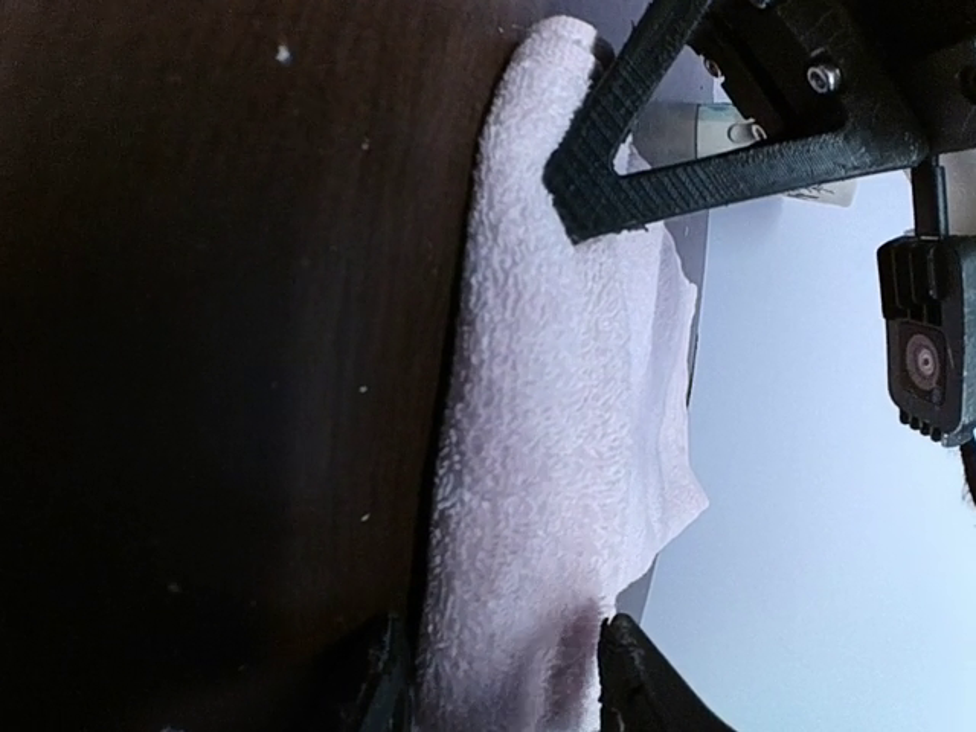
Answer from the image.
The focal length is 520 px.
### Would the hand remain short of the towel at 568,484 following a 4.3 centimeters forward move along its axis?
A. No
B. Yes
A

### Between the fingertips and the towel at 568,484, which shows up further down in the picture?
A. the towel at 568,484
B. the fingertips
B

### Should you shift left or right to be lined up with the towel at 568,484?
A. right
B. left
A

